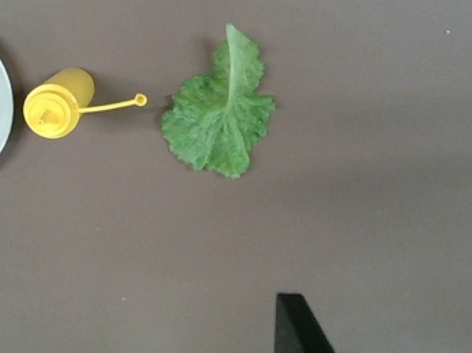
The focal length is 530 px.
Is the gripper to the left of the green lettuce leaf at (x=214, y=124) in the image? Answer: yes
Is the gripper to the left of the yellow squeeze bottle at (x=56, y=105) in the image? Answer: no
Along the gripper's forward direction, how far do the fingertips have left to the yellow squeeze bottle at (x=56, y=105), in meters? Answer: 0.277 meters
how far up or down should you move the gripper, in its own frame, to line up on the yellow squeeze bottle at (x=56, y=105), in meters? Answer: up: 0.035 meters
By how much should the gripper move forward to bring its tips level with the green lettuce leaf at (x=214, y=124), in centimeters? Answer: 41.8 centimeters
